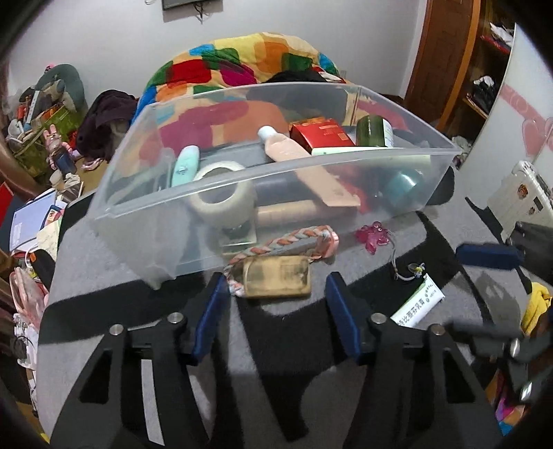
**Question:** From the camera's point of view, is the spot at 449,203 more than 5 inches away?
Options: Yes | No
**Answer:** Yes

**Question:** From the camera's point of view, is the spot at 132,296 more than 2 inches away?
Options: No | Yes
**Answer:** Yes

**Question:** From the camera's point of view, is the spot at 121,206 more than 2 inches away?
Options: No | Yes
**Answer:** Yes

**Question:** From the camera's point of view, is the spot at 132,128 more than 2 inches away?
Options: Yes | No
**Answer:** Yes

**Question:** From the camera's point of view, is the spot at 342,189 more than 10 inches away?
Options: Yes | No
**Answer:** No

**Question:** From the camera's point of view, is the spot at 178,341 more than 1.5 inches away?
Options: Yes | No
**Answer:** Yes

